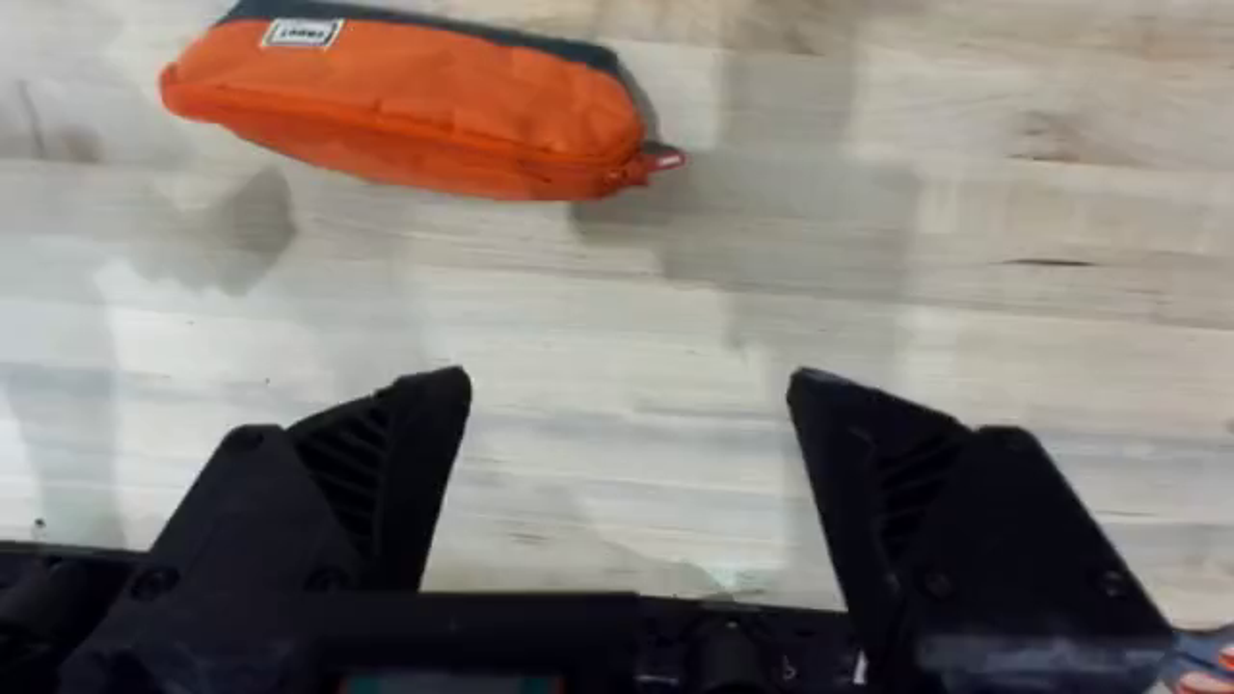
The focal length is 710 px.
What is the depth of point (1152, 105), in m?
0.380
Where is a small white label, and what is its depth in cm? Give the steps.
Position in the image: (294, 31)
Endpoints: (267, 33), (338, 33)
Apparent size = 338 - 267 = 71 px
Actual size ≈ 3.6 cm
Distance from the camera = focal length · actual size / apparent size = 710 · 3.6 / 71 = 36.0 cm
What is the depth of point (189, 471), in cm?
50.5
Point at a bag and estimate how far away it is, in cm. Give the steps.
Position in the image: (413, 99)
Endpoints: (172, 65), (645, 133)
Apparent size = √((645 - 172)² + (133 - 65)²) = 478 px
Actual size ≈ 22.2 cm
Distance from the camera = focal length · actual size / apparent size = 710 · 22.2 / 478 = 33.0 cm
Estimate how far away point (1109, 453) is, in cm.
46.4
